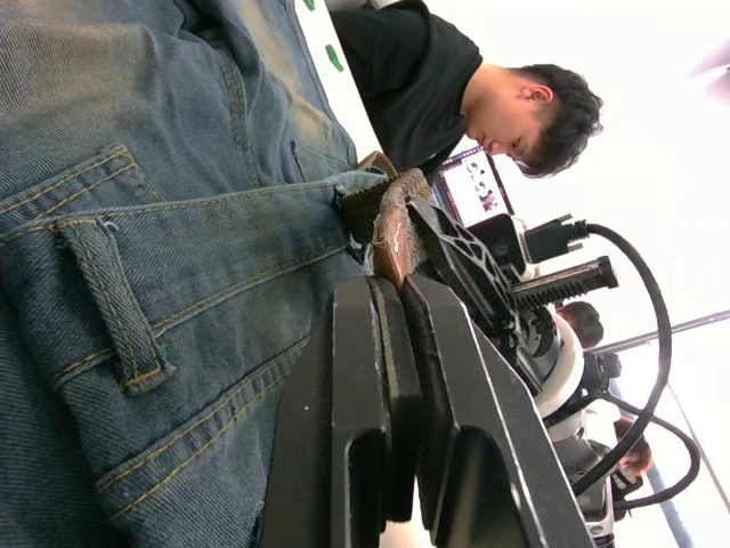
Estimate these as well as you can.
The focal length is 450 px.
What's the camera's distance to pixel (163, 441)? around 132 mm
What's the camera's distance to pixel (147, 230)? around 161 mm
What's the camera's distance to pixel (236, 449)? around 156 mm
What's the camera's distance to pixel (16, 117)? around 146 mm
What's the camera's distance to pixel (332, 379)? around 62 mm
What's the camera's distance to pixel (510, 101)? around 956 mm
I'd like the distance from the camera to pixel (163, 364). around 138 mm
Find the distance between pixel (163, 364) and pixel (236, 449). around 41 mm
